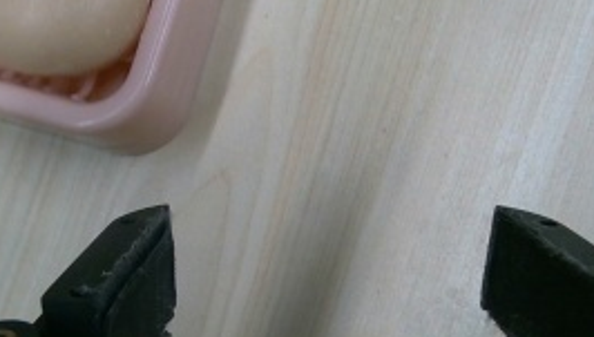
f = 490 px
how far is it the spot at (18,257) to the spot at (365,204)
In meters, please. 0.114 m
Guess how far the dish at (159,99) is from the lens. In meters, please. 0.134 m
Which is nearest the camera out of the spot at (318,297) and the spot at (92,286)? the spot at (92,286)
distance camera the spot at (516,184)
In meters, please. 0.157 m
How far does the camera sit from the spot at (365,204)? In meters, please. 0.156 m
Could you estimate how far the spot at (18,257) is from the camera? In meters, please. 0.154 m
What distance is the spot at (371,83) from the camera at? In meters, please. 0.160 m
